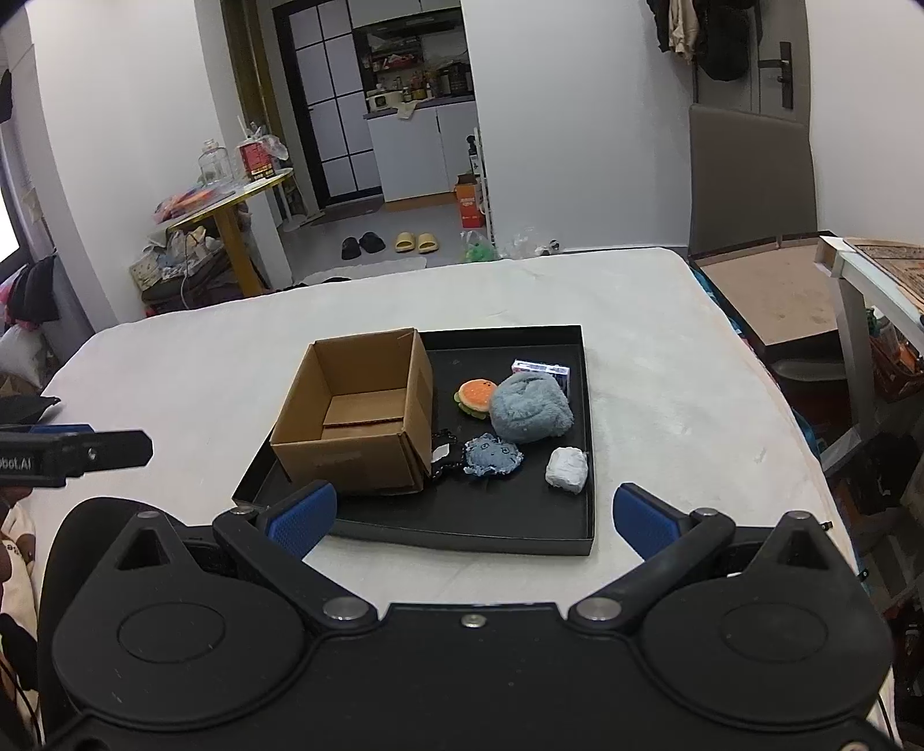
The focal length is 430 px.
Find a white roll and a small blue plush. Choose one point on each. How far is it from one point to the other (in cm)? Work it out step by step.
White roll: pixel (567, 468), depth ~ 42.8 cm
Small blue plush: pixel (492, 455), depth ~ 46.7 cm
Difference in the image plane ~ 7.6 cm
Depth difference = 46.7 - 42.8 = 3.9 cm
Straight-line distance = sqrt(difference in the image plane**2 + depth difference**2) = sqrt(7.6**2 + 3.9**2) = 8.5 cm
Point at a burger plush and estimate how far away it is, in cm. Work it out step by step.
Pixel: (477, 396)
Edges: (468, 414), (478, 379)
Apparent size = sqrt((478 - 468)**2 + (414 - 379)**2) = 36 px
True size ~ 4.8 cm
Distance = focal length * true size / apparent size = 430 * 4.8 / 36 = 57.3 cm
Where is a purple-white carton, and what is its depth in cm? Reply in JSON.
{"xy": [540, 369], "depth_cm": 52.0}
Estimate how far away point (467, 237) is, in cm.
224.9
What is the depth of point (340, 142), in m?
2.954
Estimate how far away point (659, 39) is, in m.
1.024
